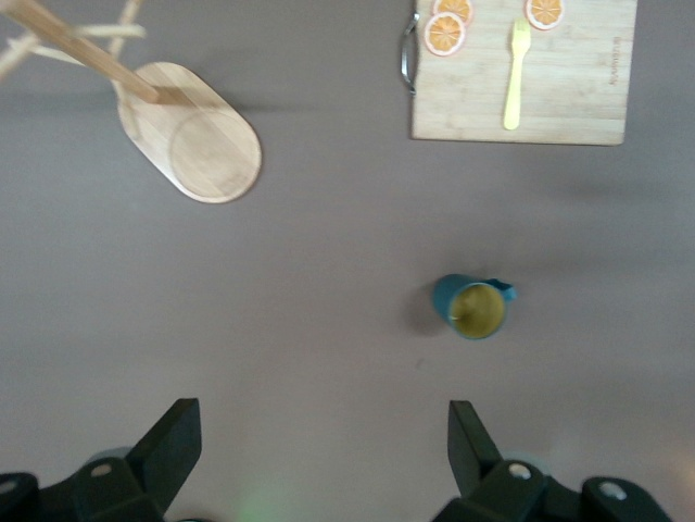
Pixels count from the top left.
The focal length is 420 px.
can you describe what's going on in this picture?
a few kitchen items are spread out on a plain grey surface, seen from above. there's a wooden mug stand at the top left, a blue mug right of the middle, and a board with citrus slices and a yellow fork at the top right. two black gripper fingers reach in from the bottom.

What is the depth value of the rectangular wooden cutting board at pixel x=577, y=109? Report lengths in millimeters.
around 634 mm

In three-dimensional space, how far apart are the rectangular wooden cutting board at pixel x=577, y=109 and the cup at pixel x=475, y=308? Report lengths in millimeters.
around 339 mm

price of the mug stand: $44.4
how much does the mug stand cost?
the mug stand costs $44.4.

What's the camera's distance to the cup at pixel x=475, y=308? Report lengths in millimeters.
around 637 mm

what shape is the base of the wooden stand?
a long oval with rounded ends

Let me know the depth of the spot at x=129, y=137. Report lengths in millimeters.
around 595 mm

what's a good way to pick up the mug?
by its handle, keeping it upright

